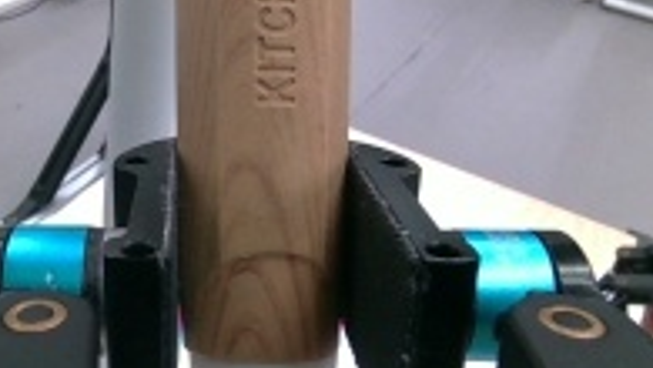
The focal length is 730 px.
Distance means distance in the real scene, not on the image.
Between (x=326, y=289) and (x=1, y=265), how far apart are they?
4.4 cm

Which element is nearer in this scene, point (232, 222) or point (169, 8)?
point (232, 222)

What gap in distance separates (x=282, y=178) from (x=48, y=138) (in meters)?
1.77

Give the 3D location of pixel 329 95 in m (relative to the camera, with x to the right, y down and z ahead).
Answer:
(0.000, -0.012, 0.100)

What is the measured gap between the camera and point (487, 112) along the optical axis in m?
2.22

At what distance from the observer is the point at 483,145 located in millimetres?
2069

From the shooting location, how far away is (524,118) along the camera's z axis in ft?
7.30

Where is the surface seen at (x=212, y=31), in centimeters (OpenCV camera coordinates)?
(-1.5, -2.0, 9.6)

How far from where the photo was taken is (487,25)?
2742 millimetres

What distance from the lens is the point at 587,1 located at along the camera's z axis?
10.194 feet

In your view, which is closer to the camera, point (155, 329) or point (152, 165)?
point (155, 329)

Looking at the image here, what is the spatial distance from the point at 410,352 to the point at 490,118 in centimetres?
216.4

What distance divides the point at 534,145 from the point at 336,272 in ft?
6.87

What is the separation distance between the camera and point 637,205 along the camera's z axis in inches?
77.83

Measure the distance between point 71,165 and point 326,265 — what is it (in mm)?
1600

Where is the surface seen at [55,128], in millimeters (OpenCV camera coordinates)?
(-691, -141, 1770)

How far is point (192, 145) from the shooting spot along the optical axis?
0.10 metres

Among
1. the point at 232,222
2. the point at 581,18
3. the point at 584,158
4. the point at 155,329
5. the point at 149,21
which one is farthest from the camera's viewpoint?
the point at 581,18

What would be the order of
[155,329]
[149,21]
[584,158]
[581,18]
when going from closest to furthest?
[155,329] < [149,21] < [584,158] < [581,18]

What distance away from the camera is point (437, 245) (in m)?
0.08

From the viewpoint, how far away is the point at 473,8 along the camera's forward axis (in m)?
2.86

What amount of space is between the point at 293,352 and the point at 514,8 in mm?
2993

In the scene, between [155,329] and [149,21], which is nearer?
[155,329]
